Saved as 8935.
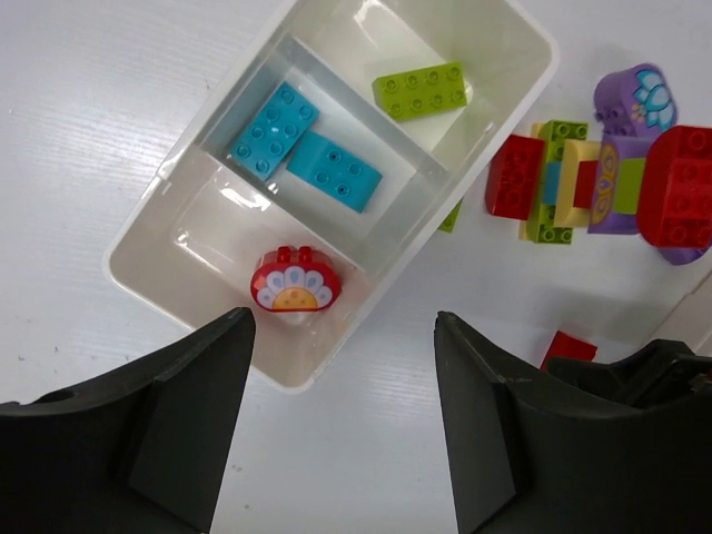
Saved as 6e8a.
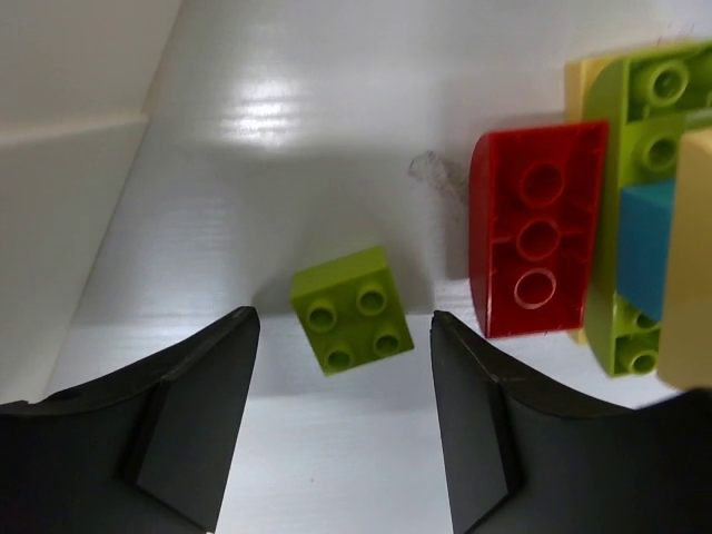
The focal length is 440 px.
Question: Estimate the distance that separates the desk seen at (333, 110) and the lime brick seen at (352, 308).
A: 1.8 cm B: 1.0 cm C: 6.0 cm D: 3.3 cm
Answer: C

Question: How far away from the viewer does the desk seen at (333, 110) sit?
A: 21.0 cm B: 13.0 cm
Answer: B

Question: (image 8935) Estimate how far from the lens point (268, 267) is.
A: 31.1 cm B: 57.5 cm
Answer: A

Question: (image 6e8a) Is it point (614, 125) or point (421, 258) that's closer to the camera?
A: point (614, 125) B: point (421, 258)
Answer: A

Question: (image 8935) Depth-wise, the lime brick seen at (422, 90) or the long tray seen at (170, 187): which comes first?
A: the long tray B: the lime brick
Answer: A

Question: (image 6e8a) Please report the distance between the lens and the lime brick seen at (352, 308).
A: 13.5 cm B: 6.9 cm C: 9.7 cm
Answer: A

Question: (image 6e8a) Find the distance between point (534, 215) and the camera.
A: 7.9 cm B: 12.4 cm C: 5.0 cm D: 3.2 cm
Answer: B

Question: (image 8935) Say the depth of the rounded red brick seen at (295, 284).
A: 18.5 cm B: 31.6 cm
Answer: B

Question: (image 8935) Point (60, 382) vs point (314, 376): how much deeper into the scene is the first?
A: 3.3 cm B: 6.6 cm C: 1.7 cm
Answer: B

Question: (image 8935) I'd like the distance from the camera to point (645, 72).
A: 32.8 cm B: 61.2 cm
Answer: A

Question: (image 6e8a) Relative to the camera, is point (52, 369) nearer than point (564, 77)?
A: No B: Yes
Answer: A

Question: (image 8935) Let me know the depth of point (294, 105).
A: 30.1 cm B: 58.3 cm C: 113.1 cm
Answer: A

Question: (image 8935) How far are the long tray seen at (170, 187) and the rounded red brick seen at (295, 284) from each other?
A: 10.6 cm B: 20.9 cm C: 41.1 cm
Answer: A

